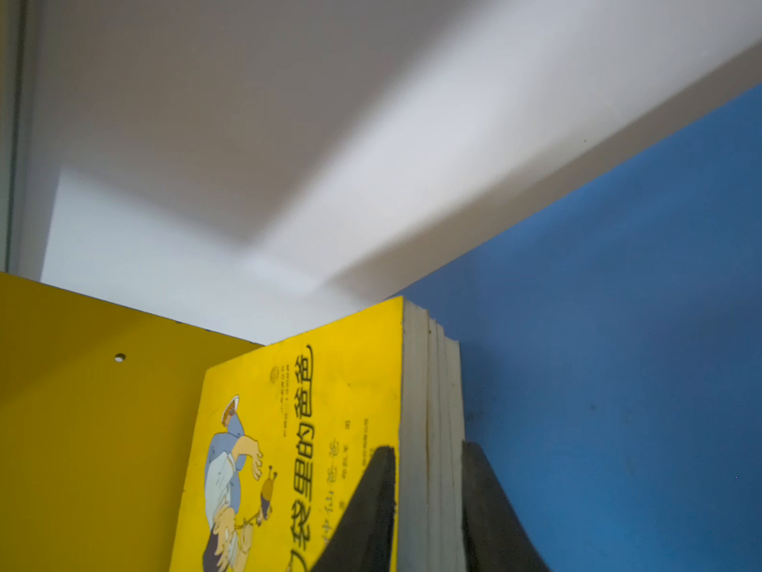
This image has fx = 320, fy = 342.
Q1. how much left or right till im lined up with the blue board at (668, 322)
Reply in plain English.
A1. Measured left/right from the fingertips, the blue board sits 9.4 cm right.

Q2. For alignment with the book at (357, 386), would you move the gripper left or right? Reply in plain English.
A2. Aligning the TCP with the book requires a shift to the left.

Q3. What is the vertical displacement of the blue board from the gripper axis in the gripper frame? Reply in plain English.
A3. In the gripper frame, the vertical correction needed to align with the blue board is 1.9 cm up.

